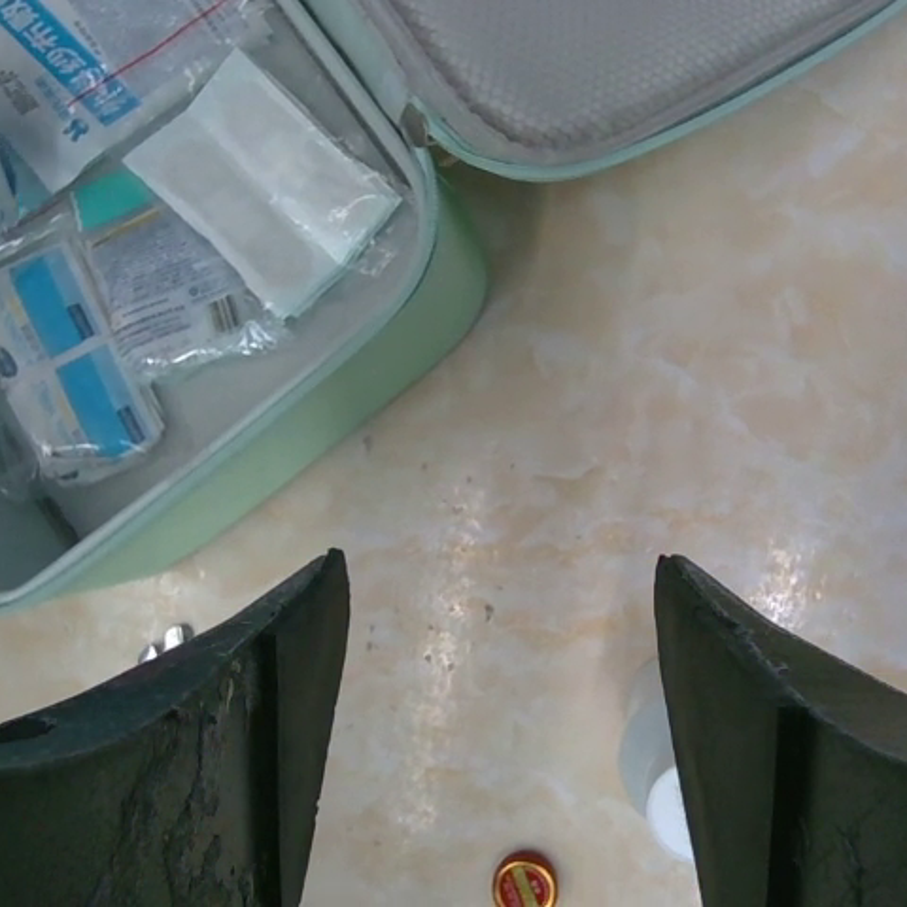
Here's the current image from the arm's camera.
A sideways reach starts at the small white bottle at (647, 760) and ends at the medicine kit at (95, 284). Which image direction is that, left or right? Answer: left
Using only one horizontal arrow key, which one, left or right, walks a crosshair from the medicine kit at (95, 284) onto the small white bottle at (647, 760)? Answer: right
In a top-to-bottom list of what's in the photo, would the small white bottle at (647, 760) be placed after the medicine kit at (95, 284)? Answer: yes
